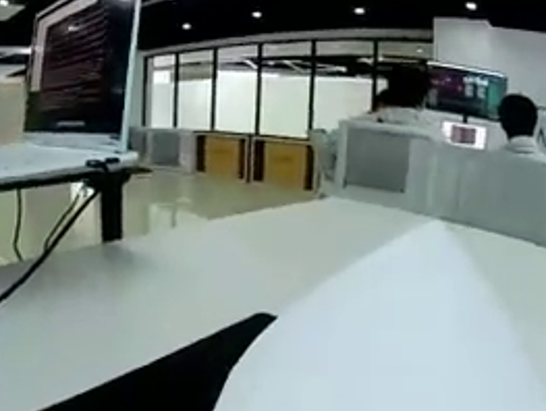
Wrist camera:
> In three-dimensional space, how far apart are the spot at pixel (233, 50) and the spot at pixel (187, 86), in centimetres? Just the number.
73
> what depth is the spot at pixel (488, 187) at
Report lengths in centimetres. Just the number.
119
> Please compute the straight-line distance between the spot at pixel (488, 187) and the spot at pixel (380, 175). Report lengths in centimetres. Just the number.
57
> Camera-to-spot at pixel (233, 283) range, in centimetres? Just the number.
52
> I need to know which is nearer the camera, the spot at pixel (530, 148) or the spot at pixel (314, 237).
spot at pixel (314, 237)
